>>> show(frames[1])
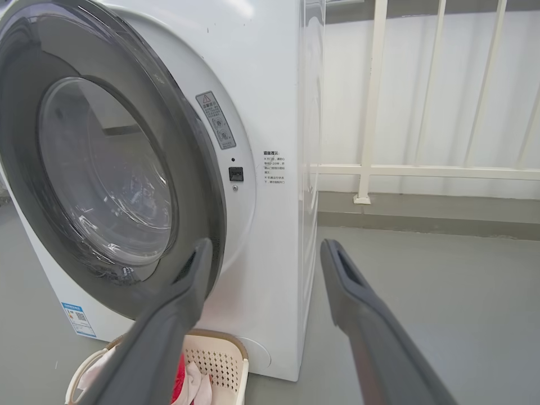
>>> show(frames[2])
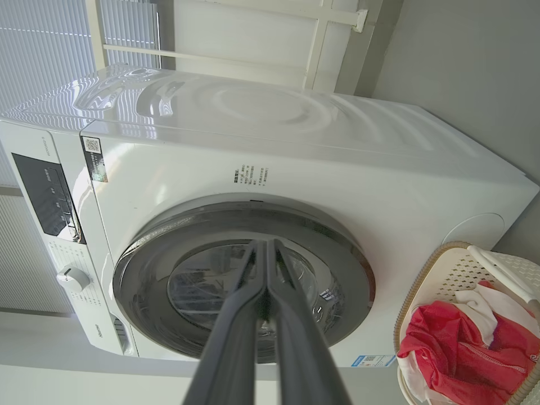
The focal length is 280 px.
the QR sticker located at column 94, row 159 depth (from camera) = 38.9 cm.
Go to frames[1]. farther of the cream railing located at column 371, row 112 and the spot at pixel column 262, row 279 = The cream railing located at column 371, row 112.
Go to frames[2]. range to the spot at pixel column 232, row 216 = 38.7 cm.
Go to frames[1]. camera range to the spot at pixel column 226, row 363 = 55.9 cm.
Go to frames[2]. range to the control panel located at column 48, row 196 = 42.2 cm.
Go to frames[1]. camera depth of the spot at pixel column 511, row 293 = 84.8 cm.
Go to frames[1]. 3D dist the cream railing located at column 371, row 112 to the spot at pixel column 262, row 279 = 101.6 cm.
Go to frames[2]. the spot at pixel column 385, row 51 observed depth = 109.4 cm.
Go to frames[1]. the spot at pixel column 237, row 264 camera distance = 48.3 cm.
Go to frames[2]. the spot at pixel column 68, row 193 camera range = 41.7 cm.
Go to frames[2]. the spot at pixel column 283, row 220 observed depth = 40.1 cm.
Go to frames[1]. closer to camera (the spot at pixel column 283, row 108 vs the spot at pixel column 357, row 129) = The spot at pixel column 283, row 108.
